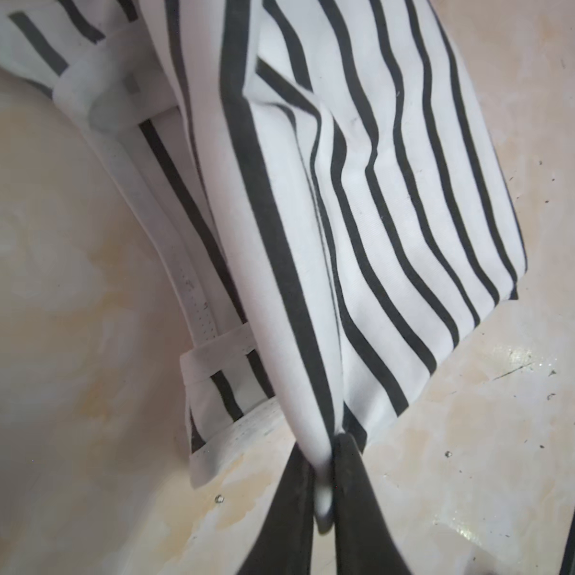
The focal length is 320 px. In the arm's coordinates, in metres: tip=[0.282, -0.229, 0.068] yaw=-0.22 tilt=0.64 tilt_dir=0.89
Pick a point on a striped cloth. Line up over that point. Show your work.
Striped cloth: pixel (380, 199)
Going straight down, the gripper lands at: (278, 408)
Offset right in the picture ≈ 0.051 m
Offset up in the picture ≈ 0.096 m
Picture right, in the arm's axes = (cos(yaw), sin(yaw)) = (cos(-0.22), sin(-0.22)) = (0.976, -0.218)
Picture up, in the arm's axes = (-sin(yaw), cos(yaw)) = (0.218, 0.976)
Move = offset right × picture right + offset up × picture up = 0.051 × (0.976, -0.218) + 0.096 × (0.218, 0.976) = (0.071, 0.083) m
Target = tip + move = (0.282, -0.229) + (0.071, 0.083) = (0.353, -0.146) m
Distance to move = √(0.071² + 0.083²) = 0.109 m
Lined up already (within 0.02 m)? 0.109 ≥ 0.02, so no
